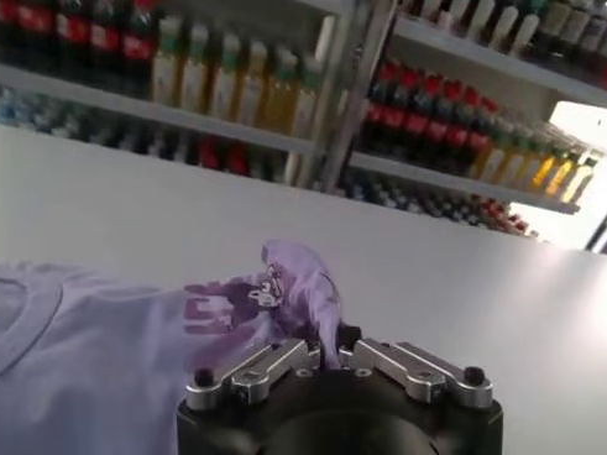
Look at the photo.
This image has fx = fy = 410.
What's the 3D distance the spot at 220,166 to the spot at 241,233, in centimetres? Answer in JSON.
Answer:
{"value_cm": 77.1}
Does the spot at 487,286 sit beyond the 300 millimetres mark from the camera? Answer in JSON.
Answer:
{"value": true}
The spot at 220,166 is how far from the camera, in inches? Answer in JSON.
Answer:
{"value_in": 46.6}
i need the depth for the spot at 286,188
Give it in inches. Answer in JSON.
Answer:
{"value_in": 23.3}
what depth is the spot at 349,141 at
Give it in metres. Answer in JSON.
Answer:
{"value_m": 1.044}
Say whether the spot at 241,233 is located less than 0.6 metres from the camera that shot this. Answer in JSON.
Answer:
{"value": true}
